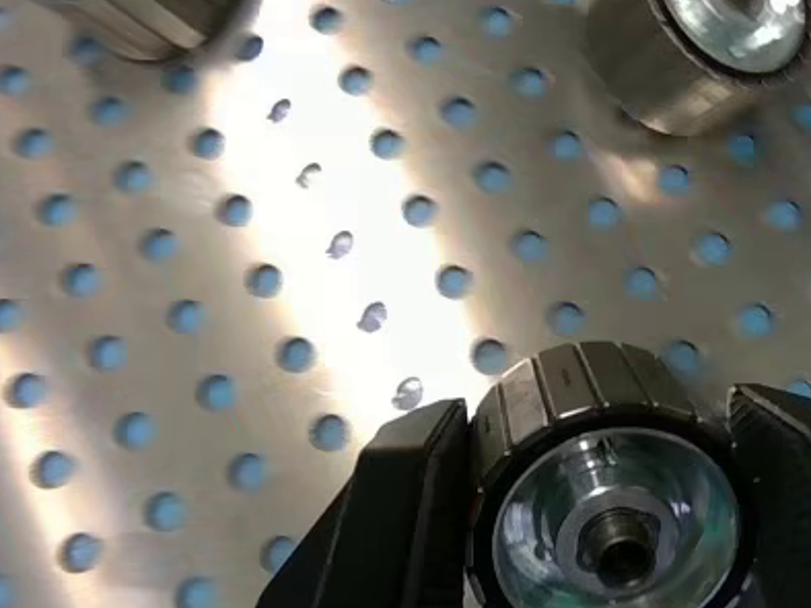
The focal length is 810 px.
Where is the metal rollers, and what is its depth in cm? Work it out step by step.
Location: (612, 520)
Edges: (476, 502), (746, 502)
Size in pixels = 746 - 476 = 270 px
Physical size ≈ 3.3 cm
Distance = focal length * physical size / size in pixels = 810 * 3.3 / 270 = 9.9 cm
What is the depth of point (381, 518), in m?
0.077
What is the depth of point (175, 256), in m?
0.148
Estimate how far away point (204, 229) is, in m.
0.146
